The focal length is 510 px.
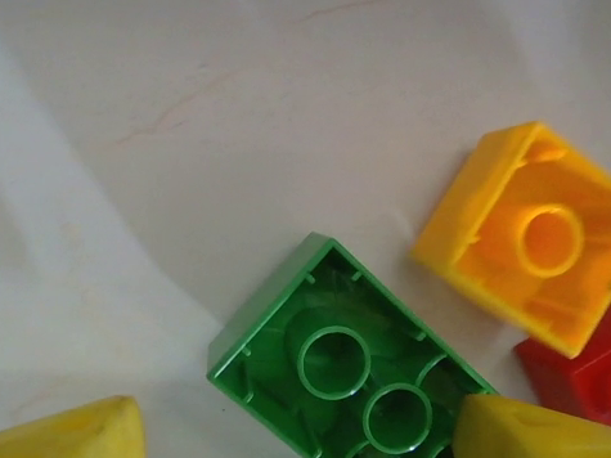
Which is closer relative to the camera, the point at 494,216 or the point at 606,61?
the point at 494,216

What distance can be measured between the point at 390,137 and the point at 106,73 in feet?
0.194

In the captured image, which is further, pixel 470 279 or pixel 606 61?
pixel 606 61

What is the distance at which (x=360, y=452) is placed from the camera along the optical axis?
98 mm

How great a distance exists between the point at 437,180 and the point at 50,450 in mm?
88

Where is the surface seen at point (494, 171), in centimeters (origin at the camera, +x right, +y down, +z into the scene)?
(3.5, -1.1, 9.4)

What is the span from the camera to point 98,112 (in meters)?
0.098

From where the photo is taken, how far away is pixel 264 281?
0.106 meters

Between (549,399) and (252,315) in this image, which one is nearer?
(252,315)

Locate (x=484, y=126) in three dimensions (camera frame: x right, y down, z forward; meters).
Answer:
(0.039, -0.022, 0.112)

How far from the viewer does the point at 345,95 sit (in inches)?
4.19

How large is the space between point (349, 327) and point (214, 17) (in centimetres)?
6.6

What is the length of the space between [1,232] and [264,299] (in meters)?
0.053

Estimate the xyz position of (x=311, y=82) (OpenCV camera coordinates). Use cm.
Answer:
(0.1, -3.0, 10.5)

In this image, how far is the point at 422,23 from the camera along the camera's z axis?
0.108m

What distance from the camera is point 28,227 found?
0.319 feet

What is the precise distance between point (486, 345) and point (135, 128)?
9.0 centimetres

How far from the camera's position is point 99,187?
99 millimetres

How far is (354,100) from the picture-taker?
0.107 m

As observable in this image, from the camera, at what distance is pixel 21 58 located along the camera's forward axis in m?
0.095

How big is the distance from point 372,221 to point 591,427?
0.054m
